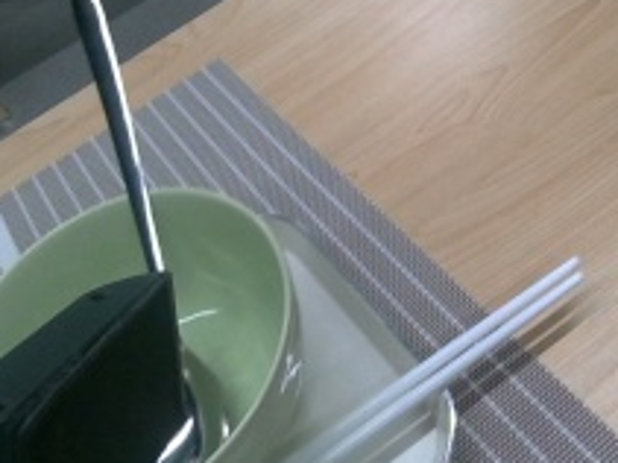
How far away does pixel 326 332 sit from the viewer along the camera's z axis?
0.873ft

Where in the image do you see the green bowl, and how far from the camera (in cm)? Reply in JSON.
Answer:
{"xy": [226, 297], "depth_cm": 27.0}

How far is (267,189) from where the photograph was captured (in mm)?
327

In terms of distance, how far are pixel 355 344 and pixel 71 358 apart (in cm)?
19.4

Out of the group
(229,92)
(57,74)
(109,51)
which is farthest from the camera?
(57,74)

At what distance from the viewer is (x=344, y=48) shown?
0.374 meters

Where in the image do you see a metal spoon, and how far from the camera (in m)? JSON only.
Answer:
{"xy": [118, 98], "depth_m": 0.246}

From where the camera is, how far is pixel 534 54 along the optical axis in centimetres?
32.6

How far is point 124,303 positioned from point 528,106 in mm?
269

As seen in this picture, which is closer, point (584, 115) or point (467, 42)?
point (584, 115)

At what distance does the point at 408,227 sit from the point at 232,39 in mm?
191

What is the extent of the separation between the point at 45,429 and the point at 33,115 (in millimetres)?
1560

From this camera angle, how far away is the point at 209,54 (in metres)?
0.407

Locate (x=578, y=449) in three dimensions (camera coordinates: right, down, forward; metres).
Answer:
(0.095, 0.077, 0.210)

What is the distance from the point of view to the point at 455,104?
0.323m

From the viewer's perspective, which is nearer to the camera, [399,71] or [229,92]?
[399,71]

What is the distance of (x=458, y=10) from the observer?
1.194 ft

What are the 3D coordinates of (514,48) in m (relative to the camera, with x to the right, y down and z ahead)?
(0.111, -0.098, 0.334)

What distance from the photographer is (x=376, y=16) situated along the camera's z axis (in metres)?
0.382
